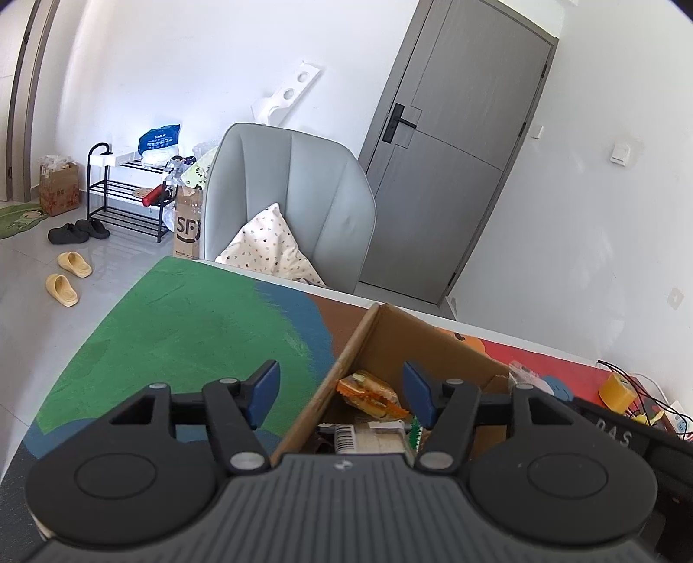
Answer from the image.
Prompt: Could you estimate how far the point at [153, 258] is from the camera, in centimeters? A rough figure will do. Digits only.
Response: 155

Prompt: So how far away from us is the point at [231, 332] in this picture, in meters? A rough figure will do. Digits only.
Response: 0.32

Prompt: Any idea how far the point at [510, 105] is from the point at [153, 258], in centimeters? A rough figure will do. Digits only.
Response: 220

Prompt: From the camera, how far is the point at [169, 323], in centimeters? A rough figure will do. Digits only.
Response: 30

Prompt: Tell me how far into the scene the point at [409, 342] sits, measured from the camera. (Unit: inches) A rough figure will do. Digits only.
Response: 11

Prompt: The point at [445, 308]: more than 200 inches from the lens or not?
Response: No

